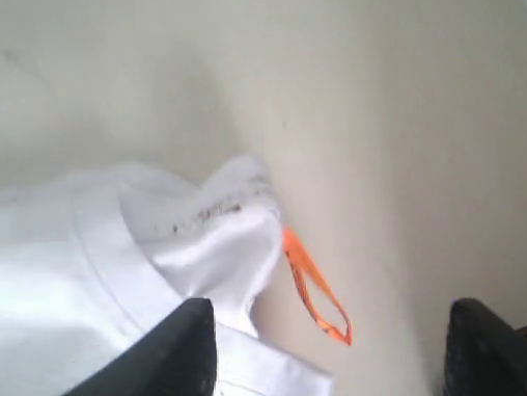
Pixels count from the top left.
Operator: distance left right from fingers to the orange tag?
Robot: Left 12mm
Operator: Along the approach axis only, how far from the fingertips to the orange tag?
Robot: 112mm
